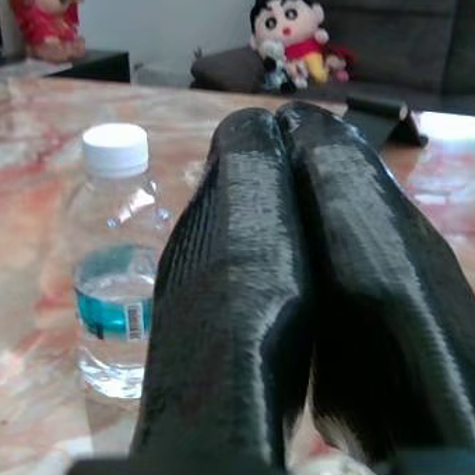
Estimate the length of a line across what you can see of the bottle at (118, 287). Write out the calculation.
Physical span ≈ 13.9 cm
Opposite edges: (118, 123), (118, 397)
Span in the image = 397 - 123 = 274 px
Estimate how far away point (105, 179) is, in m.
0.247
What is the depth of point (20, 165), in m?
0.596
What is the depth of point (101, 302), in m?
0.257
